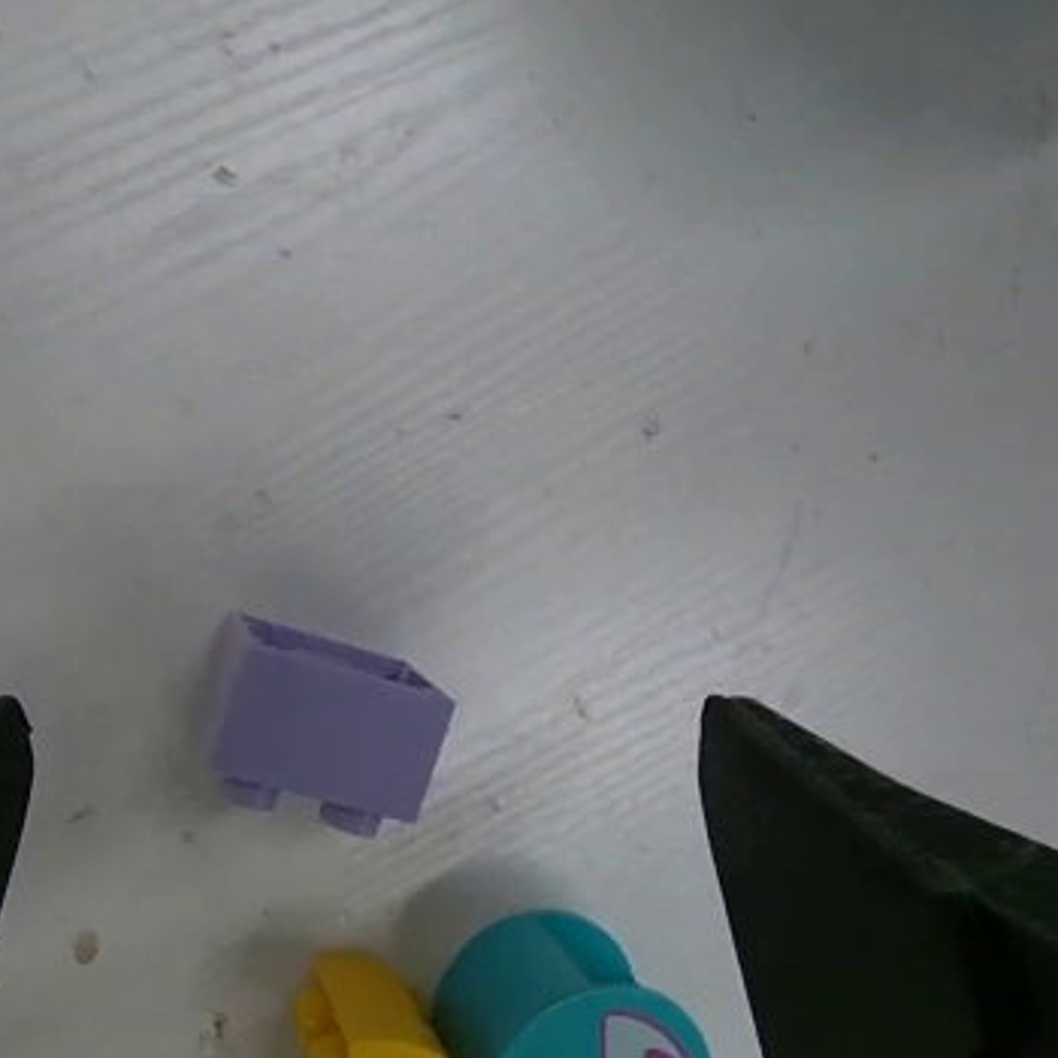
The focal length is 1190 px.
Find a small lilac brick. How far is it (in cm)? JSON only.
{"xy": [321, 720], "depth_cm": 16.7}
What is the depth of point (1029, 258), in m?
0.217
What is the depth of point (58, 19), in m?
0.177
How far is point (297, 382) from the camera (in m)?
0.191
